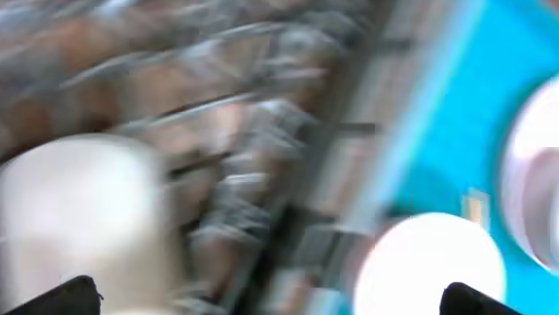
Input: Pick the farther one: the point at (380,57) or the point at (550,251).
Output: point at (550,251)
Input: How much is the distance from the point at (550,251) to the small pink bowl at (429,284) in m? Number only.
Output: 0.162
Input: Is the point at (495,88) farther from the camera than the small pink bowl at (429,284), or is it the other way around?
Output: point at (495,88)
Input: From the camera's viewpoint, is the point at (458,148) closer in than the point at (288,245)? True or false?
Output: False.
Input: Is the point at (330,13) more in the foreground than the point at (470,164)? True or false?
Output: True.
